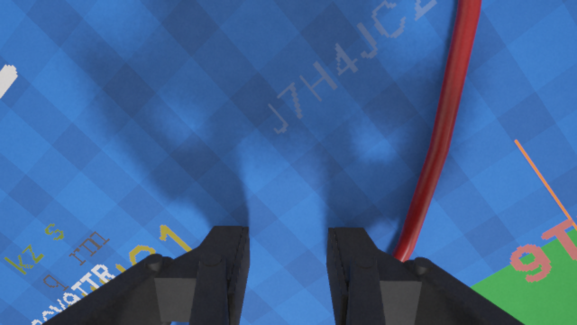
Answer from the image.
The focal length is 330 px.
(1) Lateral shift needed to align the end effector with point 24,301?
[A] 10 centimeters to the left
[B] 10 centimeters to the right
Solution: [A] 10 centimeters to the left
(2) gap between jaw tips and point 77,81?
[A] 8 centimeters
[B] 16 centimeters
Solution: [A] 8 centimeters
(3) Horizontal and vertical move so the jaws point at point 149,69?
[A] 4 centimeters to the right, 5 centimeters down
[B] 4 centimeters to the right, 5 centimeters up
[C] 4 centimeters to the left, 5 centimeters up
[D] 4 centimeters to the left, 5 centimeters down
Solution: [C] 4 centimeters to the left, 5 centimeters up
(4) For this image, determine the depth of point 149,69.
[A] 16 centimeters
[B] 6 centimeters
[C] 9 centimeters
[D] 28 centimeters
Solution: [C] 9 centimeters
